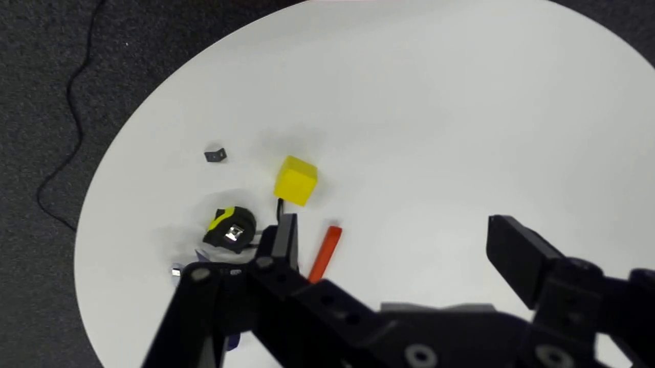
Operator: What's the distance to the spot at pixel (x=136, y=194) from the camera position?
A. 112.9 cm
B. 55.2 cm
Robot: B.
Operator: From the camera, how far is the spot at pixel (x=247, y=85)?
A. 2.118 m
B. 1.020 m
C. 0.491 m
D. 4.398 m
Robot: C.
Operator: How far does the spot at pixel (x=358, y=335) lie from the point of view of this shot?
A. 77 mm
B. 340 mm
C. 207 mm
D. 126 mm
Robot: A.
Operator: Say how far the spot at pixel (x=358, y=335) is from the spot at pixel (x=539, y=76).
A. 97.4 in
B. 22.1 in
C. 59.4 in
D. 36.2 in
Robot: B.
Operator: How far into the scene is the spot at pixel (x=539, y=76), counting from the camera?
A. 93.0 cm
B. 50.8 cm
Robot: B.
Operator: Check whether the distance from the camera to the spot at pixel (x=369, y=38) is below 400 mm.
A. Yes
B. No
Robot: B.
